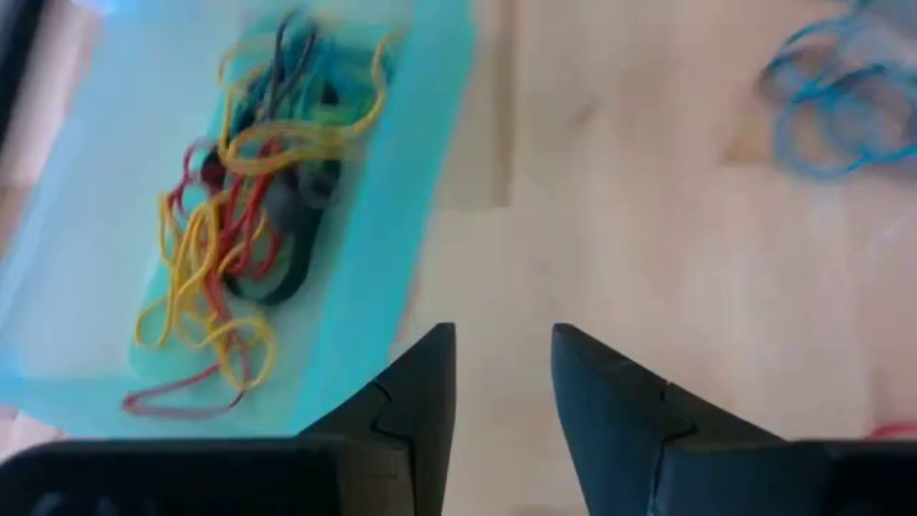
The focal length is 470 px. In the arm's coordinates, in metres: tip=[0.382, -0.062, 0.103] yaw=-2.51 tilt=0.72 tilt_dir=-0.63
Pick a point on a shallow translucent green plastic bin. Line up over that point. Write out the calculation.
Shallow translucent green plastic bin: at (80, 263)
Where the gripper would land: (545, 378)
Offset right in the picture ≈ -0.295 m
Offset up in the picture ≈ 0.079 m
Picture right, in the arm's axes = (cos(yaw), sin(yaw)) = (cos(-2.51), sin(-2.51)) = (-0.807, -0.590)
Picture up, in the arm's axes = (-sin(yaw), cos(yaw)) = (0.590, -0.807)
Move = offset right × picture right + offset up × picture up = -0.295 × (-0.807, -0.590) + 0.079 × (0.590, -0.807) = (0.285, 0.110) m
New position = tip + move = (0.382, -0.062) + (0.285, 0.110) = (0.667, 0.048) m
Distance to move = √(0.285² + 0.110²) = 0.305 m
Lined up already (within 0.02 m)? 0.305 ≥ 0.02, so no
